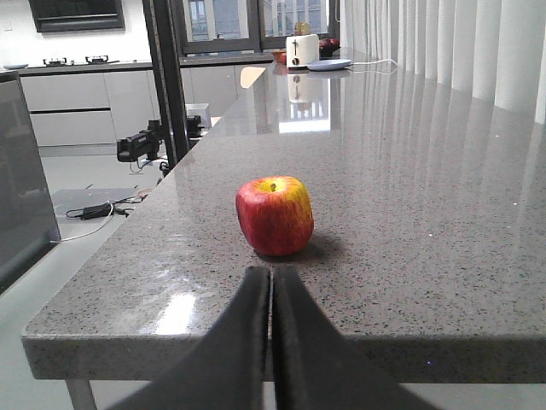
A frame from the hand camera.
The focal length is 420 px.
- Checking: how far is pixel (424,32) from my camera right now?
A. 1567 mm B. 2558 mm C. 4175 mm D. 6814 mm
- A. 1567 mm
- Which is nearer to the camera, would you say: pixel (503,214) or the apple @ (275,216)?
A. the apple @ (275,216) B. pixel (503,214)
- A. the apple @ (275,216)
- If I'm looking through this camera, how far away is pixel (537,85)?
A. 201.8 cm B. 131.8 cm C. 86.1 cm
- C. 86.1 cm
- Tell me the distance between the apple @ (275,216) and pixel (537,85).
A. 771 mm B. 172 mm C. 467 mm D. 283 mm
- A. 771 mm
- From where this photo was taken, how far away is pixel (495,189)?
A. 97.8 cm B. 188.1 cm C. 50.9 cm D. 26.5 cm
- C. 50.9 cm
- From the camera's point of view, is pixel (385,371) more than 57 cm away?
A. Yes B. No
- B. No
